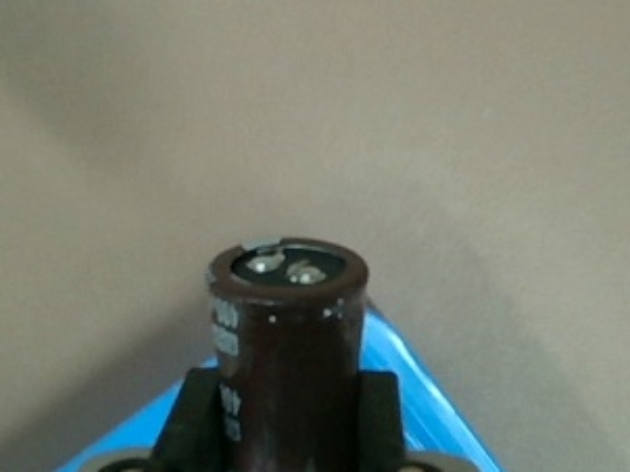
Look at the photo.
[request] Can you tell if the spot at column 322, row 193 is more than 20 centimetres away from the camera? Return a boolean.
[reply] True
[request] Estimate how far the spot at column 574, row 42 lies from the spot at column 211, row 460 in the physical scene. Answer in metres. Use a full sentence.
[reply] The real-world distance between the spot at column 211, row 460 and the spot at column 574, row 42 is approximately 0.228 metres.
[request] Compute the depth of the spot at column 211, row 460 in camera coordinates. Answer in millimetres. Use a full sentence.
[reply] Looking through the camera, the spot at column 211, row 460 is about 150 millimetres away.
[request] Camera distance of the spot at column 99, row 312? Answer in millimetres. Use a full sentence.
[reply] The z-distance from the camera to the spot at column 99, row 312 is 314 millimetres.
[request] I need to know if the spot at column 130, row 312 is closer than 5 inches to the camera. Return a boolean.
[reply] False
